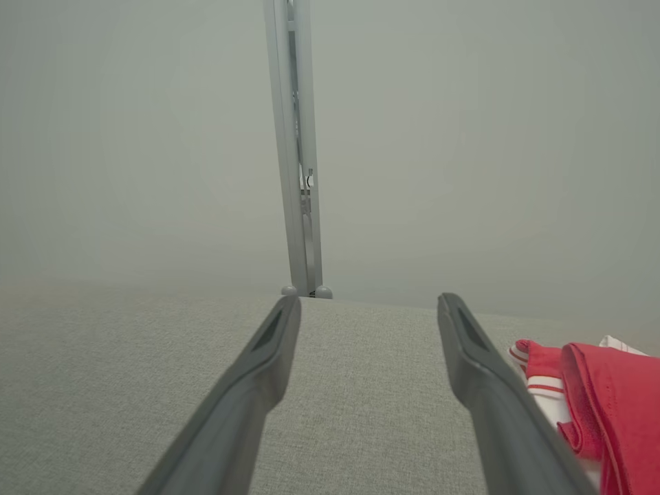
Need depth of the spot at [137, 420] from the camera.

26.1 cm

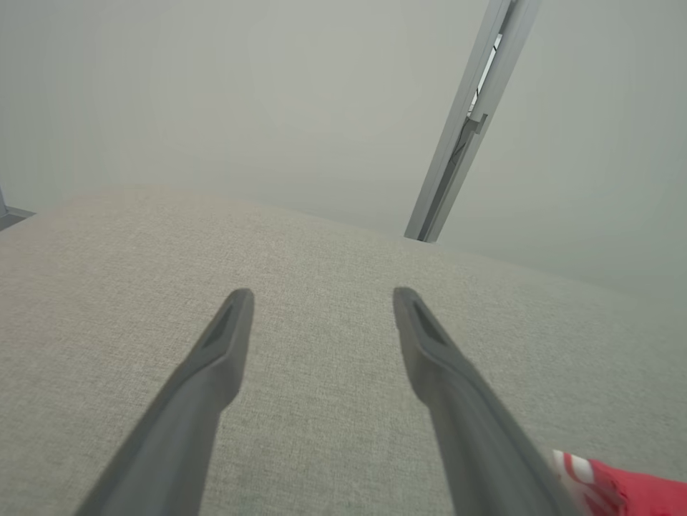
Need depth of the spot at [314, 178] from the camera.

70.9 cm

